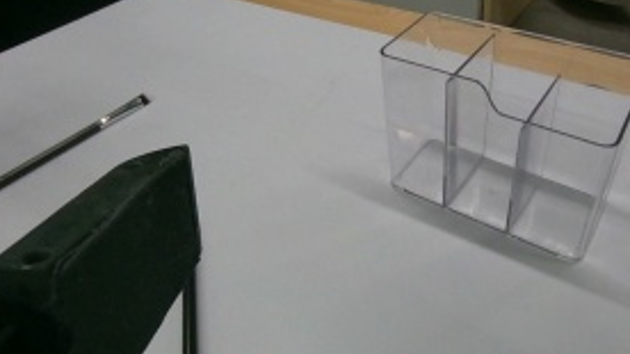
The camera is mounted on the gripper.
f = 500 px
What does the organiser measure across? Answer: 0.125 m.
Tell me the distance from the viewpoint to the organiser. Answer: 0.272 m.
